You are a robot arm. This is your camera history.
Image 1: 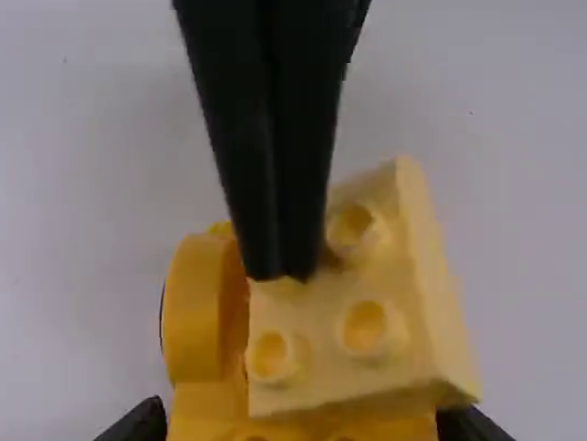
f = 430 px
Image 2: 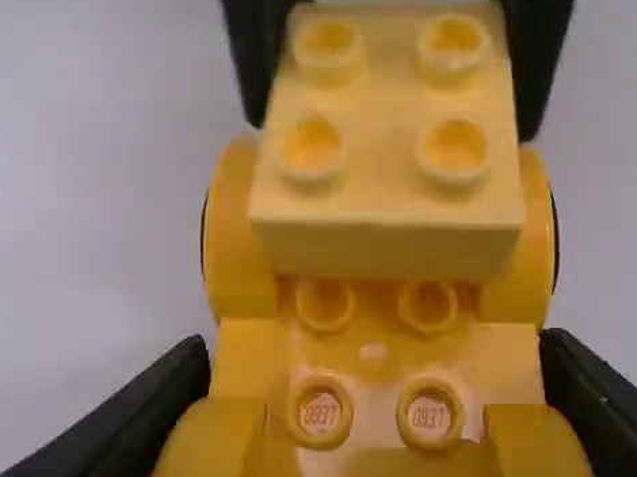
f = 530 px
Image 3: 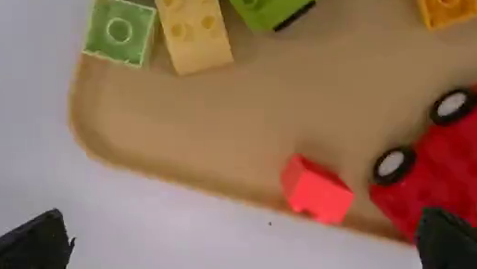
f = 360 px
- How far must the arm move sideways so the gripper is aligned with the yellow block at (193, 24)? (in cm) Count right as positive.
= -2.6
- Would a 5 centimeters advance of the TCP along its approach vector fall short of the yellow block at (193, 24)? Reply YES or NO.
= YES
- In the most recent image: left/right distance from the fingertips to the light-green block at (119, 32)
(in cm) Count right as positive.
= -6.6
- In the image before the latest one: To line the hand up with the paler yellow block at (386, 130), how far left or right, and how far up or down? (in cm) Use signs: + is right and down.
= [+0.1, -4.7]
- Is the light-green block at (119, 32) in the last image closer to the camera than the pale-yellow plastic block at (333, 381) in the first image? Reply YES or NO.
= NO
